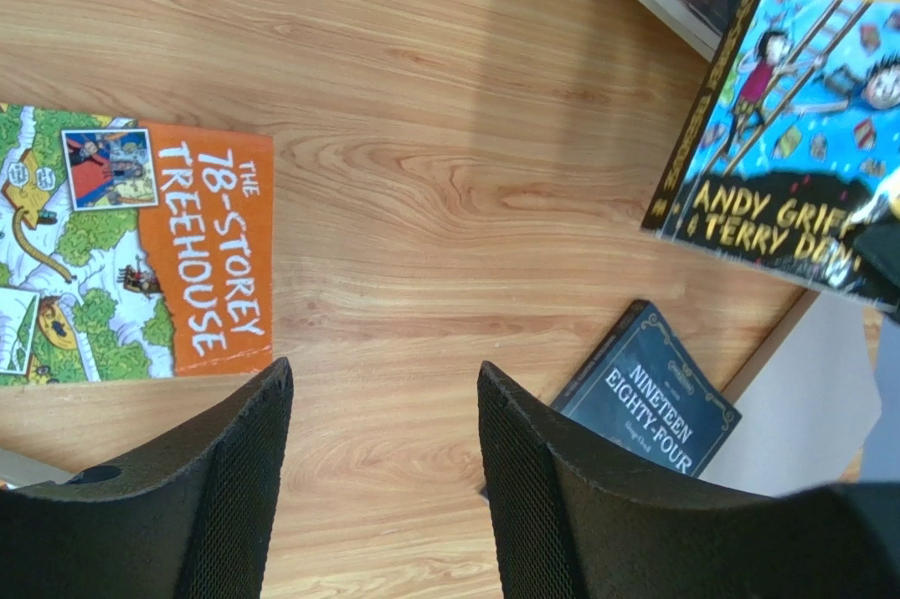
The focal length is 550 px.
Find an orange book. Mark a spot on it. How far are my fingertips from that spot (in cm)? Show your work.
Where the fingertips would meet: pixel (384, 372), depth ~ 14.9 cm
Orange book: pixel (57, 232), depth ~ 25.7 cm
Forward = object depth - fingertip depth = 25.7 - 14.9 = 10.8 cm
Right of the fingertips ~ -15.6 cm
Down from the fingertips ~ -5.3 cm
Distance = sqrt(forward**2 + right**2 + down**2) = sqrt(10.8**2 + (-15.6)**2 + (-5.3)**2) = 19.7 cm
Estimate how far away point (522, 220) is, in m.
0.402
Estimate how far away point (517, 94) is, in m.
0.388
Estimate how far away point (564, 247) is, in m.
0.421
